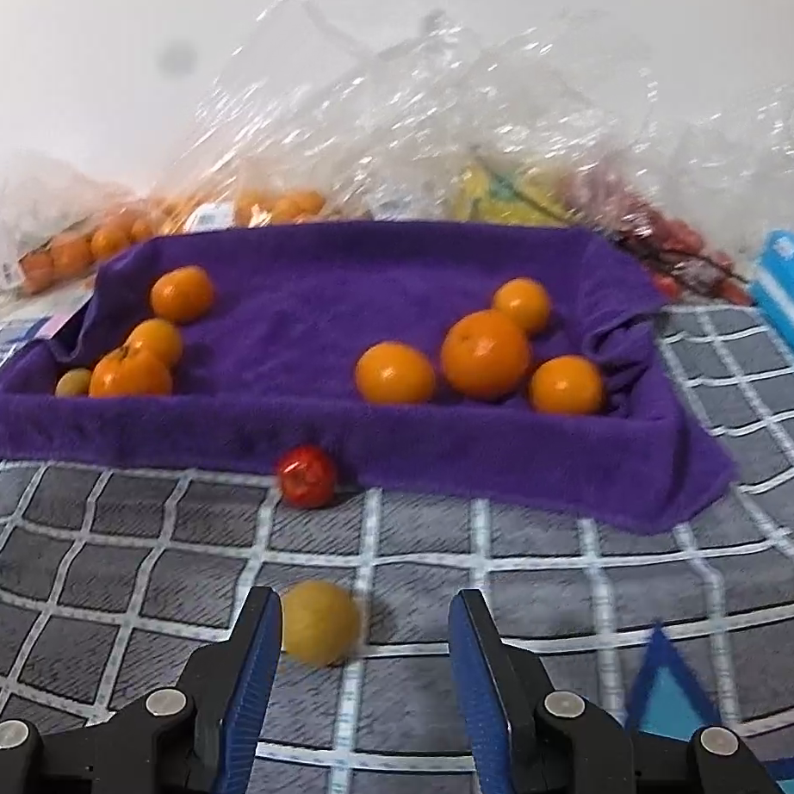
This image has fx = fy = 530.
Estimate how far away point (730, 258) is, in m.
0.325
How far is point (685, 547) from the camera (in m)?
0.180
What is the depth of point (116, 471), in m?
0.233
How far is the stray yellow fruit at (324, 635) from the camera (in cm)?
17.1
